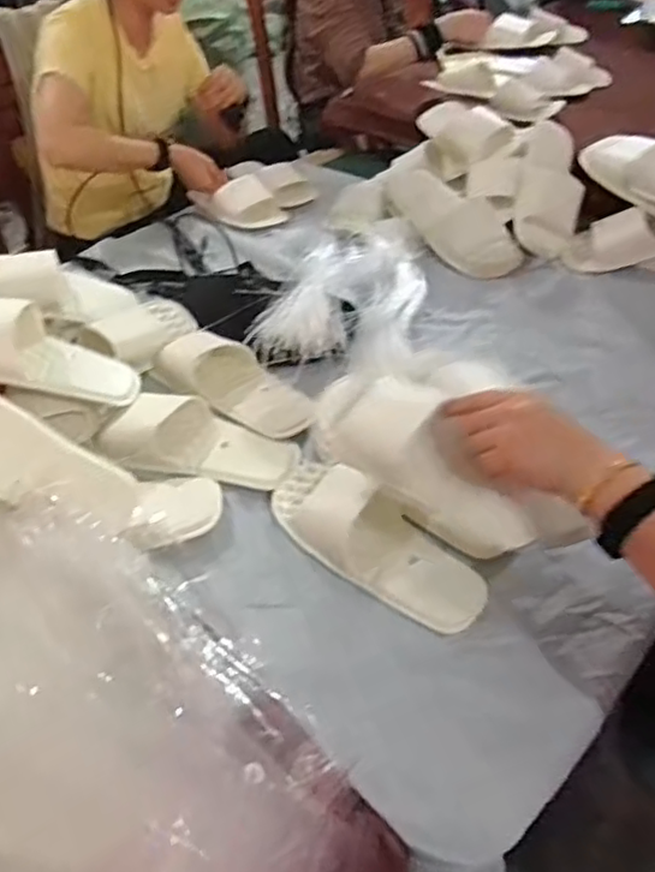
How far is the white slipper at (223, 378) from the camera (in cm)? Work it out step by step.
Opposite edges: (164, 346), (312, 420)
Physical span parallel to the image plane ≈ 20.9 cm
Span in the image = √((312 − 164)² + (420 − 346)²) = 165 px
Focal length ≈ 690 px
Distance = focal length × physical span ÷ span in the image = 690 × 20.9 ÷ 165 = 87.4 cm
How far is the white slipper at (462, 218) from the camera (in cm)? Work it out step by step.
Opposite edges: (404, 170), (510, 274)
Physical span parallel to the image plane ≈ 23.4 cm
Span in the image = √((510 − 404)² + (274 − 170)²) = 148 px
Distance = focal length × physical span ÷ span in the image = 690 × 23.4 ÷ 148 = 109.1 cm
